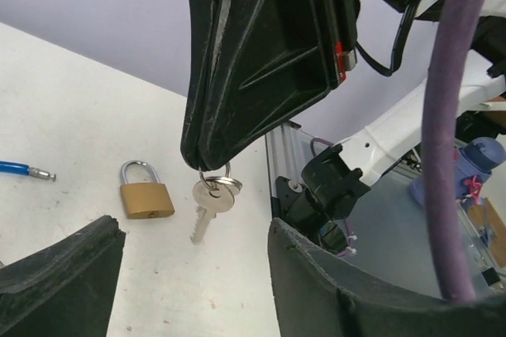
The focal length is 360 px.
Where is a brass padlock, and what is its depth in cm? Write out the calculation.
Location: (143, 195)
Edges: (121, 195), (164, 184)
Size in pixels = √((164 − 121)² + (195 − 184)²) = 44 px
Physical size ≈ 6.4 cm
Depth = focal length × physical size ÷ size in pixels = 360 × 6.4 ÷ 44 = 52.4 cm
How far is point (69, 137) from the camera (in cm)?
52.9
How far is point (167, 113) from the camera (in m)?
0.67
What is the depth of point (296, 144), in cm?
78.0
